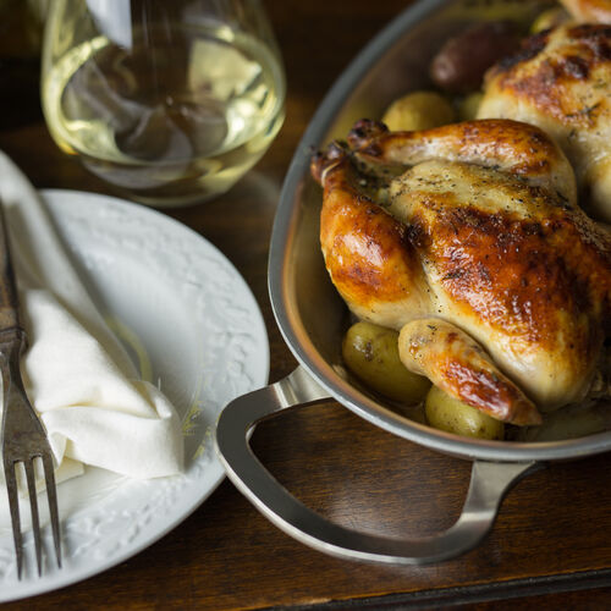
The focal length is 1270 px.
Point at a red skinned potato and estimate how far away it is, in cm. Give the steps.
Position in the image: (472, 55)
Edge pixels: (434, 82), (512, 26)
Span in pixels = sqrt((512 - 434)^2 + (82 - 26)^2) = 96 px
Physical span: about 5.4 cm
Depth = focal length * physical span / span in pixels = 1270 * 5.4 / 96 = 71.4 cm
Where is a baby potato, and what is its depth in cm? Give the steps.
Position in the image: (381, 363)
Edge pixels: (348, 329), (418, 401)
Span in pixels = sqrt((418 - 348)^2 + (401 - 329)^2) = 100 px
Physical span: about 4.4 cm
Depth = focal length * physical span / span in pixels = 1270 * 4.4 / 100 = 55.9 cm
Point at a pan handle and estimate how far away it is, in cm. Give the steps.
Position in the image: (319, 526)
Edge pixels: (216, 440), (483, 535)
Span in pixels = sqrt((483 - 216)^2 + (535 - 440)^2) = 283 px
Physical span: about 11.1 cm
Depth = focal length * physical span / span in pixels = 1270 * 11.1 / 283 = 49.8 cm
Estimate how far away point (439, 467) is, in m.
0.56
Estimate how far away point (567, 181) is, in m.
0.57
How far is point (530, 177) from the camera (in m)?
0.56
